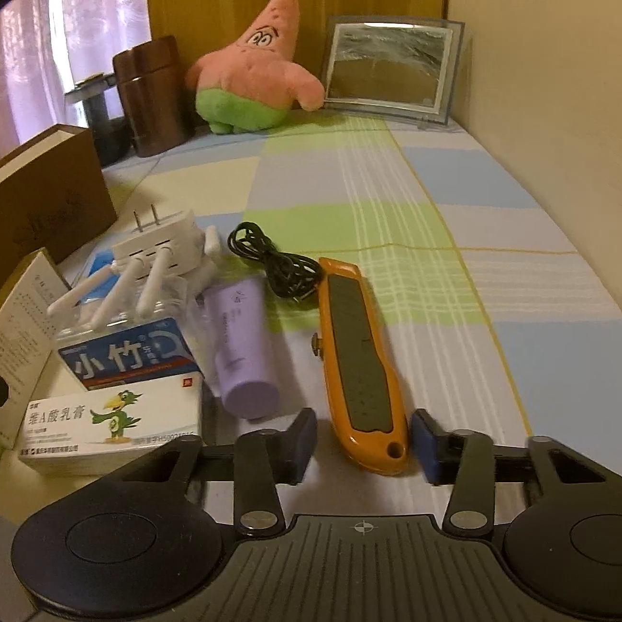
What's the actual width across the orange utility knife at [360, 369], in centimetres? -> Approximately 3.2 cm.
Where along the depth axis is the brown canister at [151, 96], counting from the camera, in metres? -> Approximately 0.385 m.
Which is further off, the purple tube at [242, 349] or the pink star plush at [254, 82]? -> The pink star plush.
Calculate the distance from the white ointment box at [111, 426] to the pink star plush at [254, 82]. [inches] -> Approximately 18.0 in.
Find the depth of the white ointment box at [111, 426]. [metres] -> Approximately 0.138 m.
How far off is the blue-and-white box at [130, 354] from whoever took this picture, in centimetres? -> Approximately 15.2 cm.
